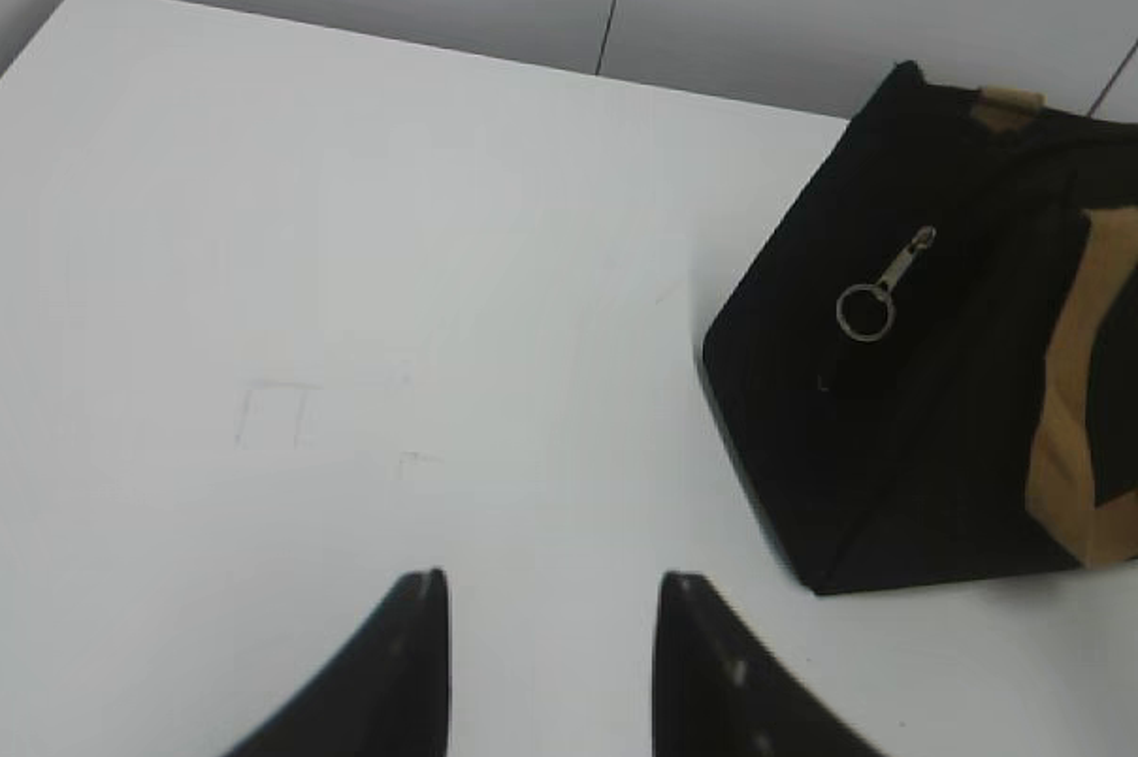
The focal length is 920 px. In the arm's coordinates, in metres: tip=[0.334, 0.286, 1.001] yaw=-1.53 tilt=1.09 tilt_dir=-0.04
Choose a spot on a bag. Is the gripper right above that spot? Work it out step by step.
Bag: at (931, 441)
Going straight down, the gripper lands: below the picture
Error right in the picture ≈ 0.179 m
Error up in the picture ≈ 0.179 m
Picture right, in the arm's axes = (cos(yaw), sin(yaw)) = (cos(-1.53), sin(-1.53)) = (0.041, -0.999)
Picture up, in the arm's axes = (-sin(yaw), cos(yaw)) = (0.999, 0.041)
Move = error right × picture right + error up × picture up = 0.179 × (0.041, -0.999) + 0.179 × (0.999, 0.041) = (0.186, -0.171) m
Target = tip + move = (0.334, 0.286) + (0.186, -0.171) = (0.520, 0.115) m
Length of the move = √(0.186² + (-0.171)²) = 0.253 m
Lined up (within 0.02 m)? 0.253 ≥ 0.02, so no
